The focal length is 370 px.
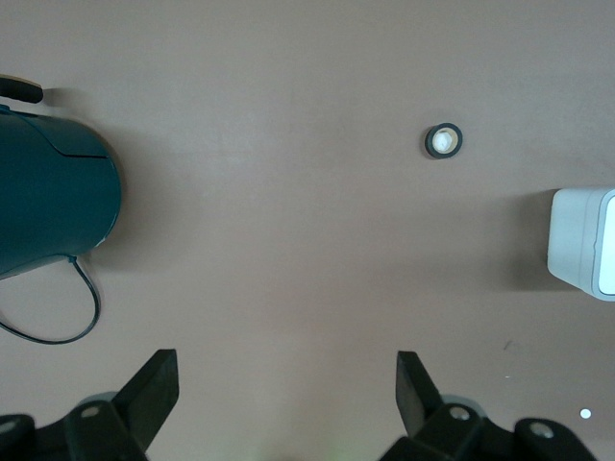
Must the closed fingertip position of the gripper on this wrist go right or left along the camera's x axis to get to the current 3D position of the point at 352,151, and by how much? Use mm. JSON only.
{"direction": "right", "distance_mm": 76}

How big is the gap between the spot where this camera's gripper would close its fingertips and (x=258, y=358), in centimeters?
51.9

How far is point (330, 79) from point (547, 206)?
0.397 meters

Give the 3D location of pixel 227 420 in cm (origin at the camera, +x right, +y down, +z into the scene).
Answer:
(-15.2, 33.9, 67.6)

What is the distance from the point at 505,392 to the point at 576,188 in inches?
14.09

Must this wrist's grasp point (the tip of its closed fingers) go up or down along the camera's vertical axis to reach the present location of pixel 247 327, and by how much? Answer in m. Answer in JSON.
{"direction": "down", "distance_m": 0.099}

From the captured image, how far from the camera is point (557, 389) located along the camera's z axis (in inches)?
24.92

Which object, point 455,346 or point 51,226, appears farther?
point 455,346

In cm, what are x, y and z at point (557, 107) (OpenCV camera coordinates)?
(37.7, -19.5, 56.3)

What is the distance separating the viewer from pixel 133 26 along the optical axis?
574 millimetres

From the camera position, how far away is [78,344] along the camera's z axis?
0.667 meters

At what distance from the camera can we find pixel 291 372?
2.143 feet

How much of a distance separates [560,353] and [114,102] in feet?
2.776

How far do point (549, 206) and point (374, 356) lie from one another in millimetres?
374

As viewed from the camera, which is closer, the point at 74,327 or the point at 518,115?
the point at 518,115

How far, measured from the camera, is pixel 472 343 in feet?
2.059

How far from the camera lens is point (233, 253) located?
0.624 metres

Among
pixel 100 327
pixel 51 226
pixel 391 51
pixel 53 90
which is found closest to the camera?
pixel 51 226

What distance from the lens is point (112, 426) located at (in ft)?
0.321

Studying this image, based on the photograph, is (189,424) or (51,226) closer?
(51,226)

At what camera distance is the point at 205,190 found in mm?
610

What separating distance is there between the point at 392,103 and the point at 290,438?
1.988 ft

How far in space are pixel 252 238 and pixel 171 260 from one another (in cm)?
14.6

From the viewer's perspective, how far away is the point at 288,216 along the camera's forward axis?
60.9 cm

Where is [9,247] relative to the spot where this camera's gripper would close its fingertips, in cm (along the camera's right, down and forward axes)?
(-32.0, -4.8, 24.0)

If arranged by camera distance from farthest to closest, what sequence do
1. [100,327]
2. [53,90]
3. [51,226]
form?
[100,327] > [53,90] > [51,226]

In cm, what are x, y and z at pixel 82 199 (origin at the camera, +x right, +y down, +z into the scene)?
(-31.7, -4.9, 51.3)
